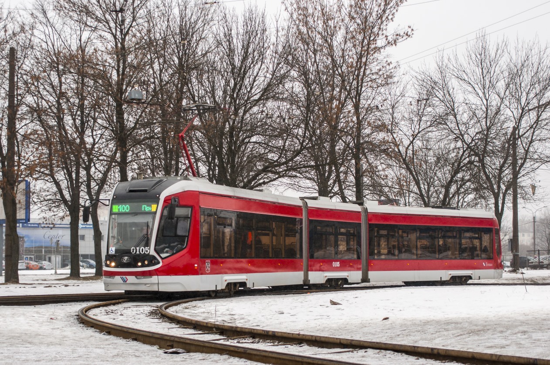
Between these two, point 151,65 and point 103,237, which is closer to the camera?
point 151,65

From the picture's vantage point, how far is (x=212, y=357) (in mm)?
7539

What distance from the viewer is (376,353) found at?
7.48 m

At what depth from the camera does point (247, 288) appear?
19.8 meters

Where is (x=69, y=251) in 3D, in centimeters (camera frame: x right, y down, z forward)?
(-2376, 802, 7681)

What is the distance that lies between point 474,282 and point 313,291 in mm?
12552

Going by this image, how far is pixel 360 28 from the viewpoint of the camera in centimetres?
2900

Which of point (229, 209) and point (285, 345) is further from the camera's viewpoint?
point (229, 209)

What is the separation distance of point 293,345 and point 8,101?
64.6 feet

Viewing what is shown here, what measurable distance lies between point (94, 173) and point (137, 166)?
3449mm

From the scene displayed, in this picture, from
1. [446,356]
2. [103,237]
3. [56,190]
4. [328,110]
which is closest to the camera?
[446,356]

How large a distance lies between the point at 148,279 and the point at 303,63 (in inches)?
613

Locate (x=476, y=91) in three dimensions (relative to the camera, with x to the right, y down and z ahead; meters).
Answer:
(11.02, -4.98, 36.47)

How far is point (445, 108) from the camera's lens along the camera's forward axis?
36.7 metres

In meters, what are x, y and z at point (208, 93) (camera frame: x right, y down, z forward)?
(-2.89, -3.91, 29.19)

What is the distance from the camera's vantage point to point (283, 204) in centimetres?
1995

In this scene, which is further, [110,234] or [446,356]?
[110,234]

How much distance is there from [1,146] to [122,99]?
17.6 feet

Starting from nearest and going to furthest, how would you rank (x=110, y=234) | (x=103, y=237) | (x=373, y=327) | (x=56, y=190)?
1. (x=373, y=327)
2. (x=110, y=234)
3. (x=56, y=190)
4. (x=103, y=237)

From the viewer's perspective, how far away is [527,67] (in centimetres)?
3572

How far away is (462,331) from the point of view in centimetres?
902

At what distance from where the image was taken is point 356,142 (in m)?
28.0

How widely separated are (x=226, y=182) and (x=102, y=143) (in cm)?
538
